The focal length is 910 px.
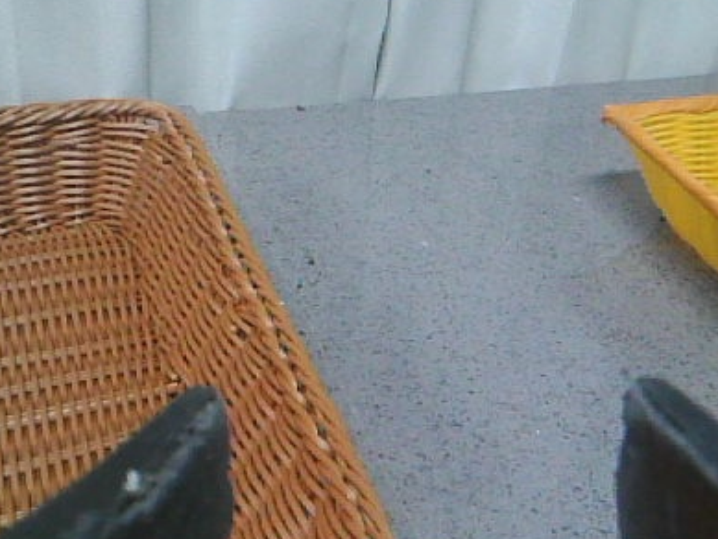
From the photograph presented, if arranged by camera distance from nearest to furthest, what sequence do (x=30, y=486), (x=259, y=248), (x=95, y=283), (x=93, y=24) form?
(x=30, y=486)
(x=95, y=283)
(x=259, y=248)
(x=93, y=24)

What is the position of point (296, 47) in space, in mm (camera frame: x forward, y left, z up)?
(624, 43, 153)

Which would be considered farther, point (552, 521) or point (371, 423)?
point (371, 423)

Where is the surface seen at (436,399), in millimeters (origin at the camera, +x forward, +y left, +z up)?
(432, -37, -62)

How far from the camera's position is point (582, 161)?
2.095 feet

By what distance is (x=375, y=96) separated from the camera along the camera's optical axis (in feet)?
2.236

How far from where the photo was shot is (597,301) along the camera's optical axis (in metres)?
0.506

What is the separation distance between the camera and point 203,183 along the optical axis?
430mm

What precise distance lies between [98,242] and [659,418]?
0.411 meters

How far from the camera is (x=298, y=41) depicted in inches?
24.48

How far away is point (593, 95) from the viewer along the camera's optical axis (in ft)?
2.418

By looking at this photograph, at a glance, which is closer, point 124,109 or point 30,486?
point 30,486

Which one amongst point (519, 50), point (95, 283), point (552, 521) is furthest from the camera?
point (519, 50)

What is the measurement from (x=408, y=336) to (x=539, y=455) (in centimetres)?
9.4

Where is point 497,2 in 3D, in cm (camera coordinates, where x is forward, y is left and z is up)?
(68.6, -10.6, 20.5)

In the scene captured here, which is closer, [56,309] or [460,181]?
[56,309]

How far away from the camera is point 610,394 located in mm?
446

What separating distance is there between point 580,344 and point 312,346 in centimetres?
14.1

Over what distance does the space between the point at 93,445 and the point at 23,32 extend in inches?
12.02

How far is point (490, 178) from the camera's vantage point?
0.607 m

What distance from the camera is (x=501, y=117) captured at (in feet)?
2.241

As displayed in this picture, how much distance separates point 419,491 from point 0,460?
0.539ft

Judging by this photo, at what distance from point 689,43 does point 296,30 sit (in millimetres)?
375
